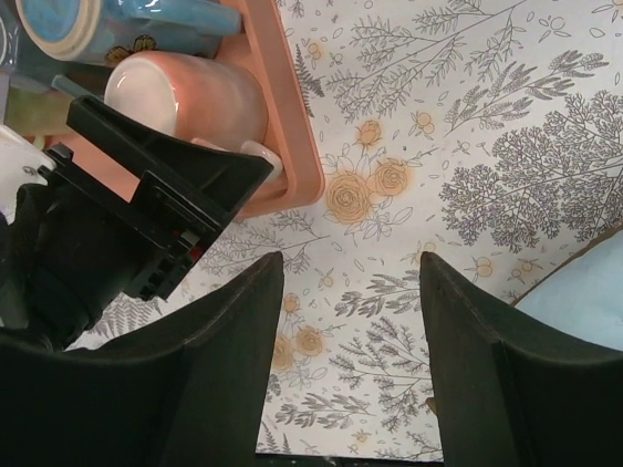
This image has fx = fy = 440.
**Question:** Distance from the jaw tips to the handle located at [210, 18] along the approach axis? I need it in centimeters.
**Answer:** About 21 centimeters along the axis.

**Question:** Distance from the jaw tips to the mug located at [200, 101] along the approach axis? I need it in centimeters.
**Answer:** About 16 centimeters along the axis.

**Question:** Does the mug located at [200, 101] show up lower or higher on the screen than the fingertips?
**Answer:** In the image, the mug located at [200, 101] appears higher than the fingertips.

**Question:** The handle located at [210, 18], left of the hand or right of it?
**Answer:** Pretty sure it's left.

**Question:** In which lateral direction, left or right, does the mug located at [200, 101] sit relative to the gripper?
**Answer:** Left, that's it.

